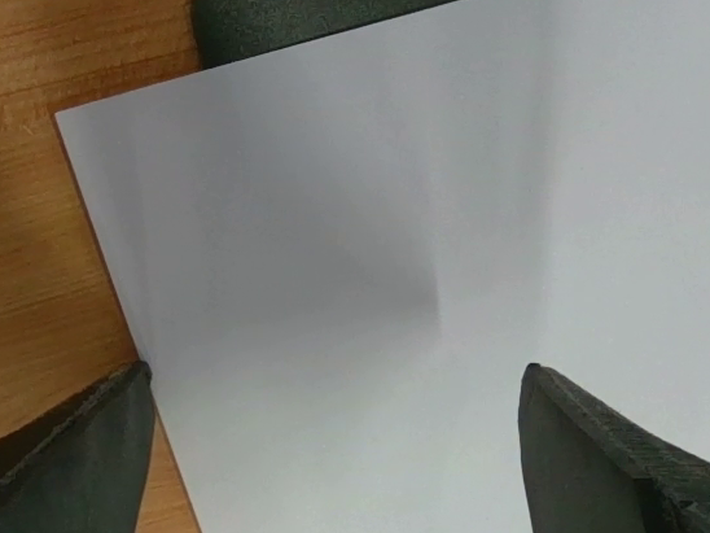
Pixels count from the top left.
### Give the depth of pixel <112, 103> relative to the camera. Answer in inches. Tell me briefly.
The depth of pixel <112, 103> is 5.1 inches.

### depth of pixel <388, 105>
Answer in inches. Tell me briefly.
The camera is separated from pixel <388, 105> by 5.8 inches.

### the depth at pixel <515, 131>, in inches? Tell me briefly.
The depth at pixel <515, 131> is 6.4 inches.

